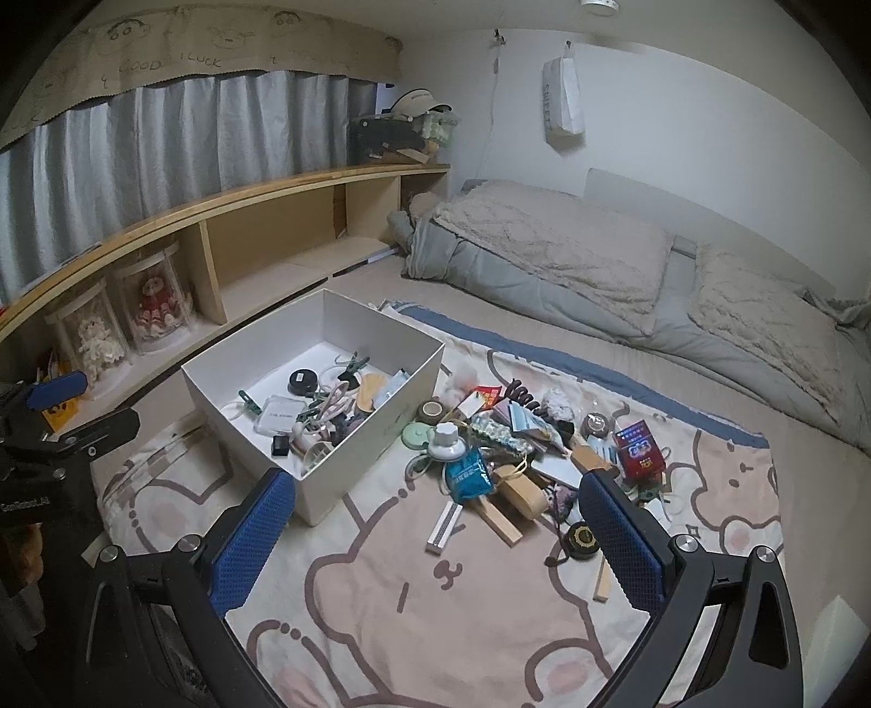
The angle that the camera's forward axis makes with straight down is 57 deg.
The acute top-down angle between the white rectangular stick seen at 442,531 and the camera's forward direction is 22 deg.
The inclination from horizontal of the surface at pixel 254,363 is 83 deg.
